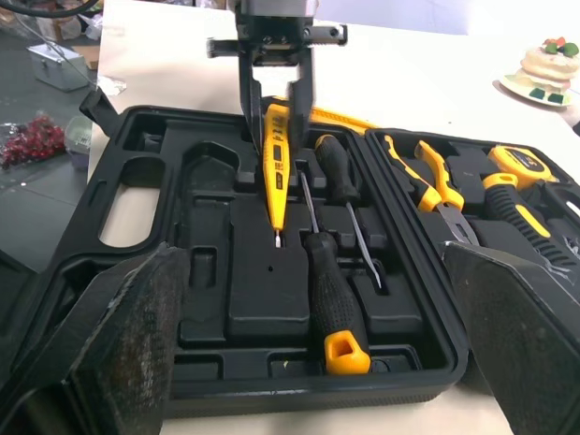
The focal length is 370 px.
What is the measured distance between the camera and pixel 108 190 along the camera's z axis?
216 mm

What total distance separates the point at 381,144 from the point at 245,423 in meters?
0.25

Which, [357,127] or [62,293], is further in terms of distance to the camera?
[357,127]

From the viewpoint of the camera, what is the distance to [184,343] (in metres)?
0.17

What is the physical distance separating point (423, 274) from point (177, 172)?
0.545 ft

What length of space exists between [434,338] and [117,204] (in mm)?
206

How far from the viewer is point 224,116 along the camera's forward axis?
30.6 cm

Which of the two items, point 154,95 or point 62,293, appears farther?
point 154,95

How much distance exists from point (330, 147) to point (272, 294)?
0.15 meters

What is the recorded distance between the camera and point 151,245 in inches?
7.56

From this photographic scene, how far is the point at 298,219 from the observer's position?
240 millimetres

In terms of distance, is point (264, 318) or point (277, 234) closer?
point (264, 318)

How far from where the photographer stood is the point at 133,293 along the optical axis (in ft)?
0.22

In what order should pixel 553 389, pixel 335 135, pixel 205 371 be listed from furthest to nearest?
pixel 335 135, pixel 205 371, pixel 553 389

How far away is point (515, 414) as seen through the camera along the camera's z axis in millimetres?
70

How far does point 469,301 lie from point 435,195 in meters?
0.20

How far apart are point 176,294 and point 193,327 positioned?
9.2 cm

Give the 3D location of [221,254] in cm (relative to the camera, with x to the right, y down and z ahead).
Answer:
(-4.0, 2.2, 21.4)

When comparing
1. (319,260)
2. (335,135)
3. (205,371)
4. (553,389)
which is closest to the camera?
(553,389)

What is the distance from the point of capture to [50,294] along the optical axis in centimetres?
16.1

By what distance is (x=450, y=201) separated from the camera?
280 mm

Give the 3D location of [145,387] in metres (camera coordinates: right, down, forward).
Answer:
(-0.027, 0.031, 0.068)

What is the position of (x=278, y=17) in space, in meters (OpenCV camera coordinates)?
(-0.008, -0.130, 0.239)
